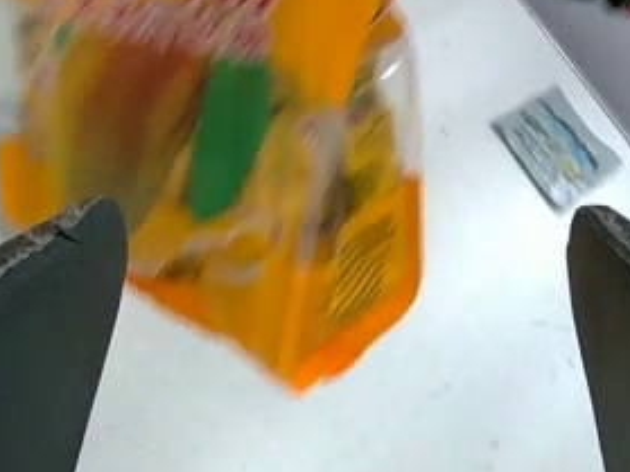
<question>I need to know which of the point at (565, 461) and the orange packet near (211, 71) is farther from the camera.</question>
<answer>The point at (565, 461) is further away.</answer>
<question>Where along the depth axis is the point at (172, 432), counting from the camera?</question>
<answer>Close to 49.2 cm.</answer>
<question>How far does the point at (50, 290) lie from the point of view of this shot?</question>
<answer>That's 12.3 cm.</answer>
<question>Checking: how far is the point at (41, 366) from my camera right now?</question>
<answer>Estimated at 12.2 cm.</answer>
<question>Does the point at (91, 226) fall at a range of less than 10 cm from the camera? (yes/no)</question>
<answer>no</answer>
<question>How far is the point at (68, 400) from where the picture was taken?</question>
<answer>It's 13.3 cm away.</answer>
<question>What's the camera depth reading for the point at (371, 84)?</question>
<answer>I'd estimate 22.5 cm.</answer>
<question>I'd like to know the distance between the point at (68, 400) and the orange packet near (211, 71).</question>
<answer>Roughly 10.0 cm in a straight line.</answer>
